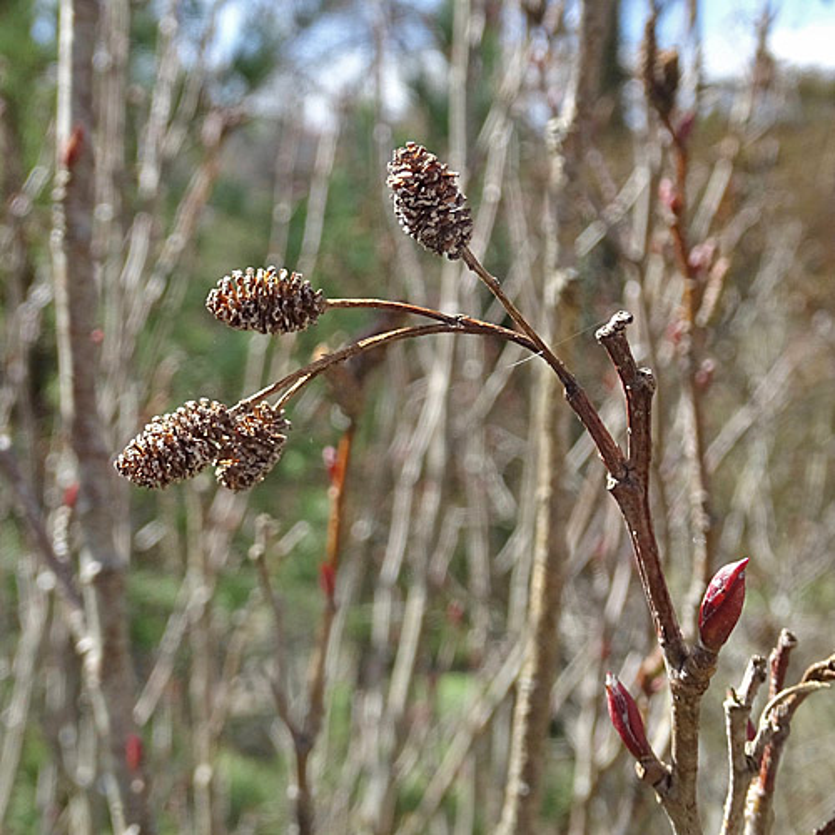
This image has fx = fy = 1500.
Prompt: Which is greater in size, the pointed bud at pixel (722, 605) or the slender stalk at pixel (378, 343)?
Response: The slender stalk, in real size.

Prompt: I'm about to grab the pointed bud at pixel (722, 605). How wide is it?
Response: Maybe 0.5 centimetres.

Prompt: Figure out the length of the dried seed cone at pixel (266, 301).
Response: 1.5 centimetres.

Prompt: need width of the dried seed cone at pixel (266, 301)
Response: Probably around 0.8 centimetres.

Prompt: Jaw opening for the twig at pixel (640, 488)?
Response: Close to 0.4 centimetres.

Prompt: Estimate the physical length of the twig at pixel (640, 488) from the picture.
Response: 4.6 centimetres.

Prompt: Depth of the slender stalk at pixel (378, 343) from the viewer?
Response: 18.7 centimetres.

